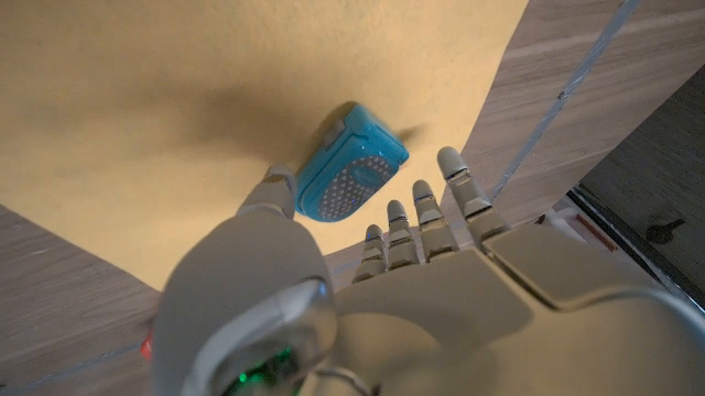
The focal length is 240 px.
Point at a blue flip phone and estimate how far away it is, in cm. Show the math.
Pixel: (349, 179)
Edges: (305, 215), (384, 126)
Size in the image = √((384 - 305)² + (215 - 126)²) = 119 px
Real size ≈ 8.0 cm
Depth = focal length × real size / size in the image = 240 × 8.0 / 119 = 16.1 cm
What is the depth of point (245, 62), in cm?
11.9
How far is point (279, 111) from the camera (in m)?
0.14
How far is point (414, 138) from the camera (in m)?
0.20
